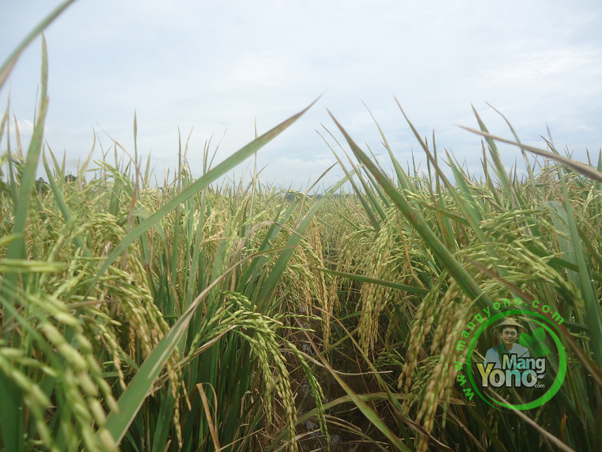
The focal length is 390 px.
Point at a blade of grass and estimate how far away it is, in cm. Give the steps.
Position in the image: (194, 190)
Opposite edges: (86, 295), (317, 99)
Size in the image = sqrt((317 - 86)^2 + (295 - 99)^2) = 303 px
Physical size ≈ 28.0 cm
Depth = focal length * physical size / size in the image = 390 * 28.0 / 303 = 36.0 cm
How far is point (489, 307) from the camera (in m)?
0.37
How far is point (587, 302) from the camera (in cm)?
36.9
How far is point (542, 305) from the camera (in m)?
0.42
